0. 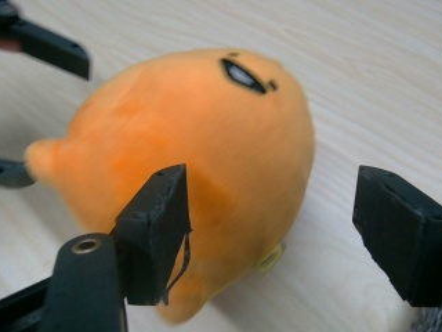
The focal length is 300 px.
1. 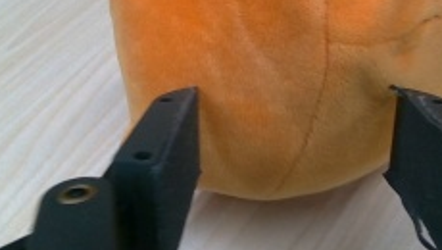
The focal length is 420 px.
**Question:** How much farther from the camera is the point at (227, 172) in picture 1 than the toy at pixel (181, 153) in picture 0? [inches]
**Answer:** 0.8 inches.

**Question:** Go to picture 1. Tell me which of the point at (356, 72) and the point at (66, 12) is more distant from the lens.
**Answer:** The point at (66, 12).

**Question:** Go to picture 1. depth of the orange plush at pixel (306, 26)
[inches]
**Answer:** 4.4 inches.

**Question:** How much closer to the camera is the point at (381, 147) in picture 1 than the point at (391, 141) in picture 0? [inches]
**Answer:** 4.5 inches.

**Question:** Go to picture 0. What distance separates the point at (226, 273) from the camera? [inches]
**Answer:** 5.6 inches.

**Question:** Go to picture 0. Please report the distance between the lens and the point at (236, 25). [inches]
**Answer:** 12.7 inches.

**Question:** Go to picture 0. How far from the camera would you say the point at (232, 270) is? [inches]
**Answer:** 5.6 inches.

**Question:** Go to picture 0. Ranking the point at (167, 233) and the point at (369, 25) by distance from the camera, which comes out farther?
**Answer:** The point at (369, 25).

